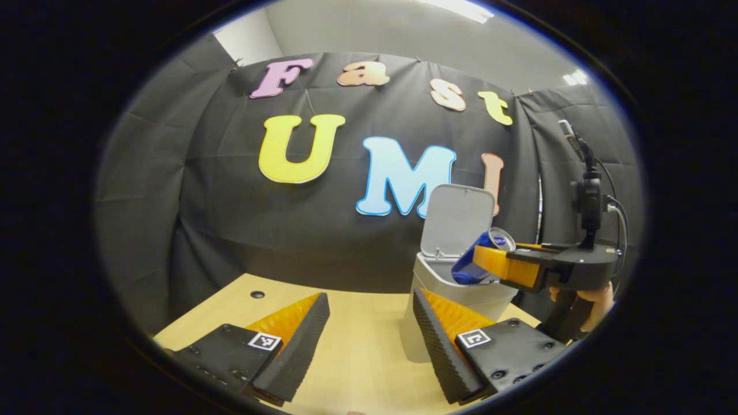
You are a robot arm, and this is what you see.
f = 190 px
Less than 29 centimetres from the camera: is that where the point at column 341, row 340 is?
no

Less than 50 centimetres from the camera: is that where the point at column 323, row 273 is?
no

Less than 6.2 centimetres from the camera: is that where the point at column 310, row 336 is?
no

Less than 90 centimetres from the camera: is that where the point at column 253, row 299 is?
yes

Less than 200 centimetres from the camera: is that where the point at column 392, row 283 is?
yes

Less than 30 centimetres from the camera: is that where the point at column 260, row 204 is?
no

